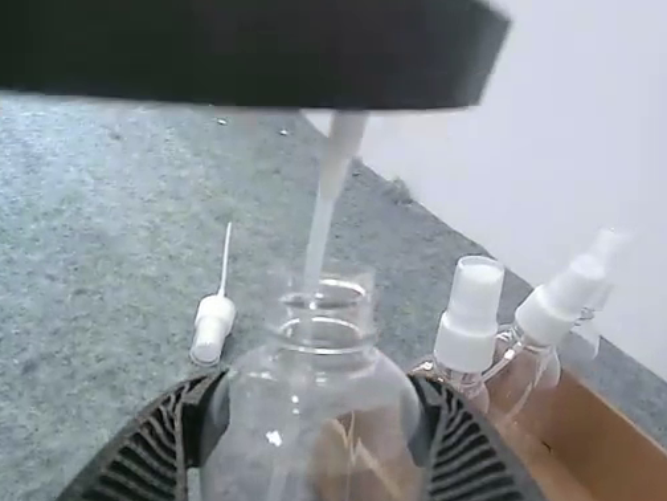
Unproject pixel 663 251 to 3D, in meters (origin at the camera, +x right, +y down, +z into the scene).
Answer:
(0.248, 0.001, 0.450)

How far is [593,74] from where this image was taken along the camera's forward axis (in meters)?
0.463

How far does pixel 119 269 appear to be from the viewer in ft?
1.317

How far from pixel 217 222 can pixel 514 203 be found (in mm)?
261

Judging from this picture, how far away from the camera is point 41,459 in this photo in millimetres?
275

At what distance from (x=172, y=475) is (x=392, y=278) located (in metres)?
0.396

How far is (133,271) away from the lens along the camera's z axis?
40.3cm

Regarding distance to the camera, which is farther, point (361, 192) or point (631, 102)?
point (361, 192)

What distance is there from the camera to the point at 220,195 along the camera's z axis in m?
0.520

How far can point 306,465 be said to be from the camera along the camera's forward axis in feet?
0.336

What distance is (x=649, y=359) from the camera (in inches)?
18.57

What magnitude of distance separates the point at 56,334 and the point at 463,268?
241 mm

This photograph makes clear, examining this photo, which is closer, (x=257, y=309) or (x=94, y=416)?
(x=94, y=416)

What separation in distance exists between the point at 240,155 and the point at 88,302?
0.265m

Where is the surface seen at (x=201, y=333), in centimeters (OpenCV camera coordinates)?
(-7.8, 4.9, 35.1)

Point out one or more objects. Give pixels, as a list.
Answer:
- clear bottle (307,438)

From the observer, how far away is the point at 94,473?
88mm

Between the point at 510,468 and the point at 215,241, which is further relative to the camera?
the point at 215,241
